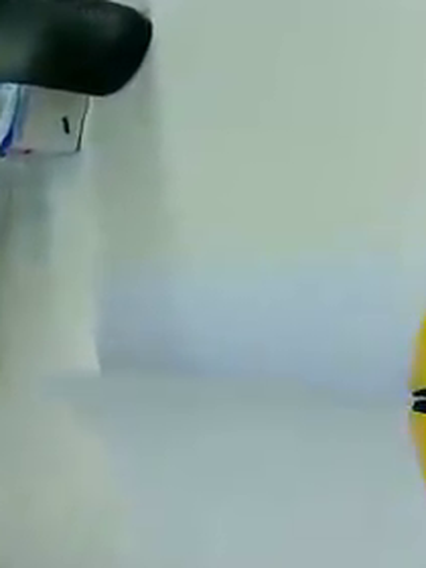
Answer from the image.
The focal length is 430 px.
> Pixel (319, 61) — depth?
16.5 centimetres.
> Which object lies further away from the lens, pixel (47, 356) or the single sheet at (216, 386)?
Pixel (47, 356).
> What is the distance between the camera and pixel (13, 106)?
27.1 centimetres.
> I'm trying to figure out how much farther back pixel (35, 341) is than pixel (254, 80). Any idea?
19.1 centimetres.
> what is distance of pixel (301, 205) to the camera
17.3 centimetres.
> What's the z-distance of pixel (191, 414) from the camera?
22.2 centimetres.
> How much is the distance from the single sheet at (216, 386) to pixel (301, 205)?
9.7 centimetres.
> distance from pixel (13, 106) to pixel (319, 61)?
21.7 centimetres.
